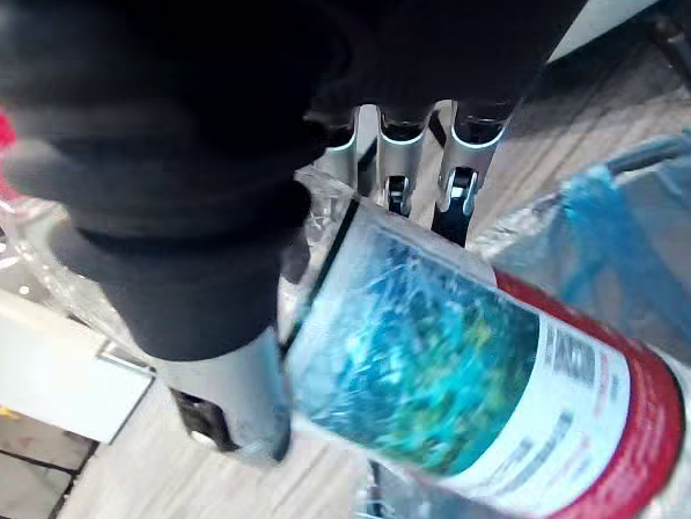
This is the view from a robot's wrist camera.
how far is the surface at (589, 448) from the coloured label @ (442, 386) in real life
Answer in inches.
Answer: 1.9 inches
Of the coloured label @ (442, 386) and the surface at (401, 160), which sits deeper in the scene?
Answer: the surface at (401, 160)
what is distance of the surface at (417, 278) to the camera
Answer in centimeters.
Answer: 9.7 centimeters
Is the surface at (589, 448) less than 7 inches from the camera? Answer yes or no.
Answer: yes
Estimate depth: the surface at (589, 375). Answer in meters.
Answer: 0.101 meters
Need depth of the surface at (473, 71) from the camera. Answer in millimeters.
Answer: 66 millimeters
